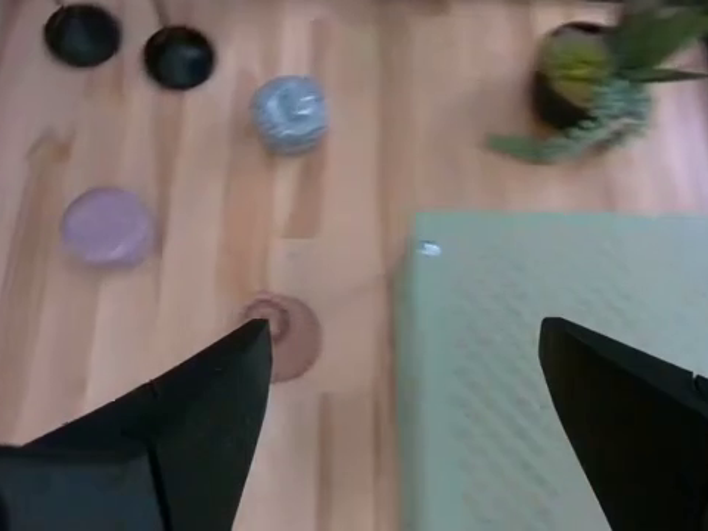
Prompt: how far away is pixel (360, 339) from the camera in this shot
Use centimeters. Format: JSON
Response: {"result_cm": 39.5}

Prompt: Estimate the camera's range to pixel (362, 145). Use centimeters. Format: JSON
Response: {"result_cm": 44.6}

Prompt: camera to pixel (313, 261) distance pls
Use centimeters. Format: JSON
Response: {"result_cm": 41.2}

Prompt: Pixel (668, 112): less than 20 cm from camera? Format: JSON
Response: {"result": false}

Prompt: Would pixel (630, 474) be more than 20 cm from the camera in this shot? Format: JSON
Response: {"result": false}

